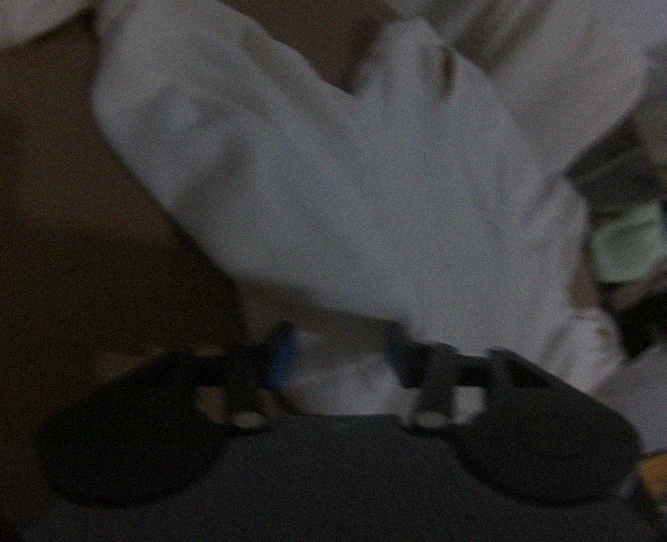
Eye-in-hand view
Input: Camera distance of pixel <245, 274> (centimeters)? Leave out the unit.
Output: 14.2
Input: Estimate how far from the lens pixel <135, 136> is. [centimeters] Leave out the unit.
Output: 13.0
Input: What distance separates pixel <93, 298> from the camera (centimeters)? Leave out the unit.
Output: 11.4
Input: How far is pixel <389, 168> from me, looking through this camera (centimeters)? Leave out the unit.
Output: 23.5
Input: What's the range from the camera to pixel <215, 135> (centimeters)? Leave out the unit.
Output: 14.2
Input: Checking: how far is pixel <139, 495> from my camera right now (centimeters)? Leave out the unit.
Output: 3.6
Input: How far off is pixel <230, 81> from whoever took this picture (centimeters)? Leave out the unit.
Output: 16.1
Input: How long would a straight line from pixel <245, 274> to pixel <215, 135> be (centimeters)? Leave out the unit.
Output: 7.5
